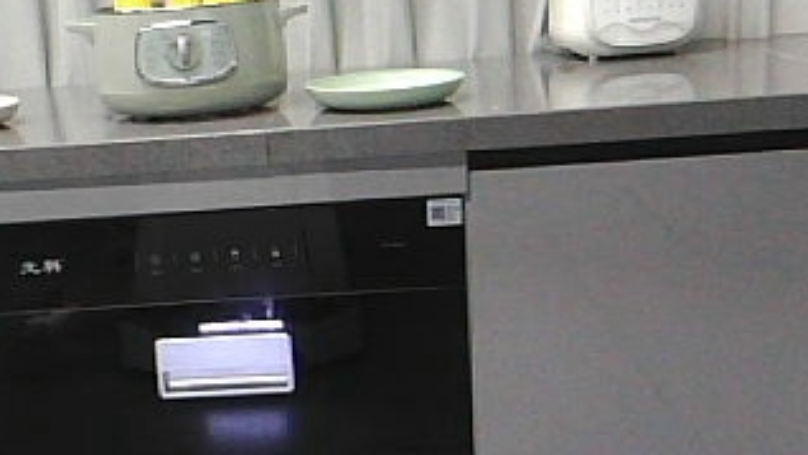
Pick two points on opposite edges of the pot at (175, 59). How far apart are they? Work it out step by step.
Real size ≈ 23.3 cm
Edges: (95, 65), (285, 53)
Size in pixels = √((285 - 95)² + (65 - 53)²) = 190 px
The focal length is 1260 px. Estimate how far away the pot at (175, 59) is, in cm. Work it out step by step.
Depth = focal length × real size / size in pixels = 1260 × 23.3 / 190 = 154.5 cm
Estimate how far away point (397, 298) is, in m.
1.476
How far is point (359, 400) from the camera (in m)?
1.515
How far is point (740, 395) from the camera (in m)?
1.491
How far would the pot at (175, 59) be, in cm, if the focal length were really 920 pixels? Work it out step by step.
Depth = focal length × real size / size in pixels = 920 × 23.3 / 190 = 112.8 cm
